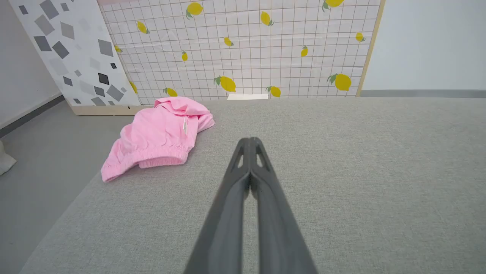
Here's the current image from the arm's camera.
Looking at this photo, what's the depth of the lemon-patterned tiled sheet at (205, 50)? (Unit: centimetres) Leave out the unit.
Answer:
90.3
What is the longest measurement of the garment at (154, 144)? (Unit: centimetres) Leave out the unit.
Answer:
18.7
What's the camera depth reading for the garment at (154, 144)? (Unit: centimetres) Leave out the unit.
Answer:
29.8
